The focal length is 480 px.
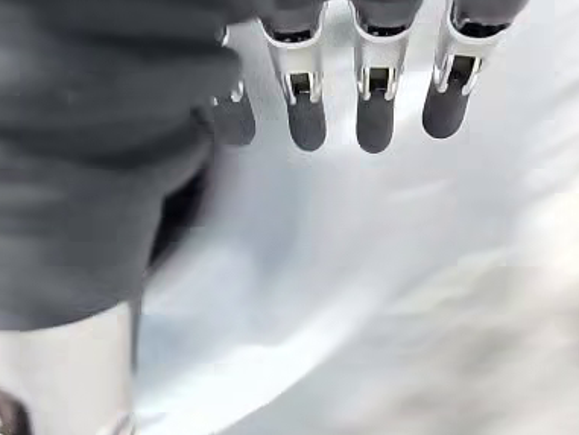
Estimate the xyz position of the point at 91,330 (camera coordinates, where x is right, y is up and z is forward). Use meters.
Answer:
(-0.029, -0.017, 0.074)

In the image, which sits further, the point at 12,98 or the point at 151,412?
the point at 151,412

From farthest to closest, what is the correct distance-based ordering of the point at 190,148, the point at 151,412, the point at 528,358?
the point at 528,358, the point at 151,412, the point at 190,148

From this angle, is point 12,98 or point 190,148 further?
point 190,148

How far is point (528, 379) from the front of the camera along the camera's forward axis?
45.3 cm

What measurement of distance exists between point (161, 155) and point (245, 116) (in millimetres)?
95

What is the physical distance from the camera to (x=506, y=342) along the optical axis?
1.564 feet

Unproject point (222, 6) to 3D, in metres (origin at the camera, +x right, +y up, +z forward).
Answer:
(-0.008, 0.027, 0.067)

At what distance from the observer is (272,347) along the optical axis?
1.211 ft

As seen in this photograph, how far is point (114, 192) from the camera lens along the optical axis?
0.07 meters

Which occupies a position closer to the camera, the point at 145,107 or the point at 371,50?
the point at 145,107

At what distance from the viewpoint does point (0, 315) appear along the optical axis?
67 mm

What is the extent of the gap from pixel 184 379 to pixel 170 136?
0.32 metres

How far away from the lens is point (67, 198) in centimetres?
6.3

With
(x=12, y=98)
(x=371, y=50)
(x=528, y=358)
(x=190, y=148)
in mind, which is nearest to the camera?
(x=12, y=98)

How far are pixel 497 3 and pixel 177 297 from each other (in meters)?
0.28

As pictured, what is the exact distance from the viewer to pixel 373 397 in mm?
509

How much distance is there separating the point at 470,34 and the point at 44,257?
3.87 inches

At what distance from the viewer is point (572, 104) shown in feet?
1.78

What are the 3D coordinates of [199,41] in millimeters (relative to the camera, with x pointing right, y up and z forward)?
(-11, 23, 67)

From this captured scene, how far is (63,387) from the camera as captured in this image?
76mm

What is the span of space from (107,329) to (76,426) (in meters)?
0.02
